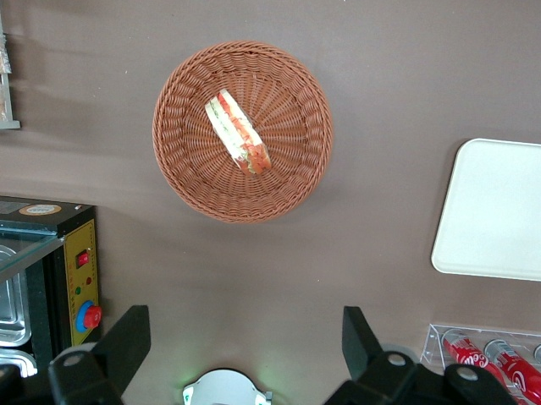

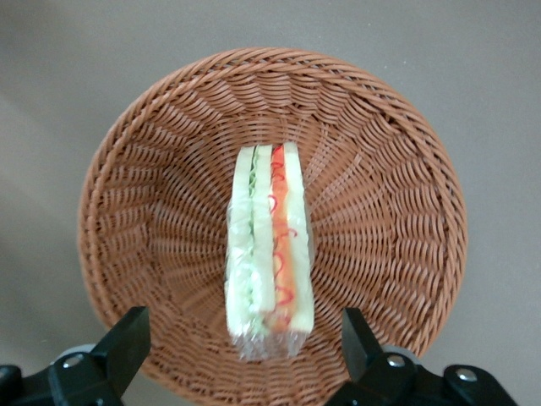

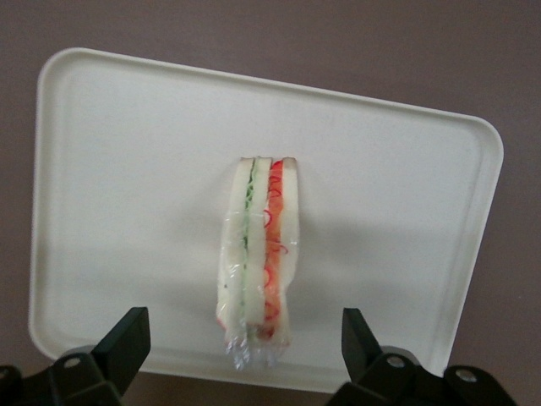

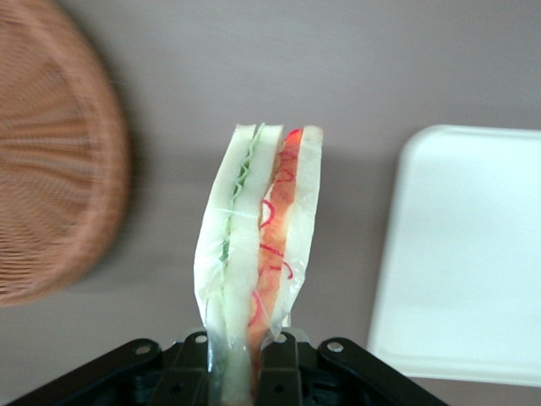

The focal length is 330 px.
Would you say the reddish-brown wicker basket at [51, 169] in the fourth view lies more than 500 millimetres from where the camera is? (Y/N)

N

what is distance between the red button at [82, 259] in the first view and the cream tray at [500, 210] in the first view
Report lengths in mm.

That's roughly 785 millimetres.

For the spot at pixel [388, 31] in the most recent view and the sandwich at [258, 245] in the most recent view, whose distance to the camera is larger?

That's the spot at pixel [388, 31] in the most recent view.

